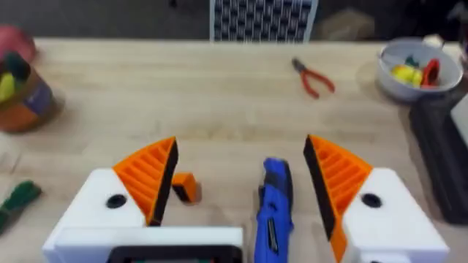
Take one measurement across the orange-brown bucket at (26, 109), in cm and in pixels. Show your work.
Actual size ≈ 7.9 cm
Edges: (12, 95), (41, 122)
Apparent size = √((41 - 12)² + (122 - 95)²) = 40 px
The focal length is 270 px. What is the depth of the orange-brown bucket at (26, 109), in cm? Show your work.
Distance from the camera = focal length × actual size / apparent size = 270 × 7.9 / 40 = 53.3 cm
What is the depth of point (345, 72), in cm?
62.3
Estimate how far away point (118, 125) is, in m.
0.550
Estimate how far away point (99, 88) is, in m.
0.615
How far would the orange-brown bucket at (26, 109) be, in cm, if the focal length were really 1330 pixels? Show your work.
Distance from the camera = focal length × actual size / apparent size = 1330 × 7.9 / 40 = 262.7 cm
